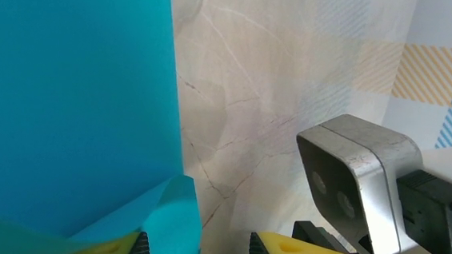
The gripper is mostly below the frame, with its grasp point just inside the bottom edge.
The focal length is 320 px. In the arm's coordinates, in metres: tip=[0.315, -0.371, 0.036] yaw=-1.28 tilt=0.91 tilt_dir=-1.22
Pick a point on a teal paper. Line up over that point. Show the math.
Teal paper: pixel (64, 159)
Going straight down, the gripper lands at: (168, 230)
Offset right in the image ~ -0.027 m
Offset up in the image ~ 0.035 m
Image right, in the arm's axes = (cos(yaw), sin(yaw)) = (cos(-1.28), sin(-1.28)) = (0.287, -0.958)
Image up, in the arm's axes = (-sin(yaw), cos(yaw)) = (0.958, 0.287)
Move = offset right * image right + offset up * image up = -0.027 * (0.287, -0.958) + 0.035 * (0.958, 0.287) = (0.026, 0.036) m
Goal = tip + move = (0.315, -0.371) + (0.026, 0.036) = (0.341, -0.335) m
Distance to move = sqrt(0.026**2 + 0.036**2) = 0.044 m
Lined up before moving (within 0.02 m)? 0.044 >= 0.02, so no
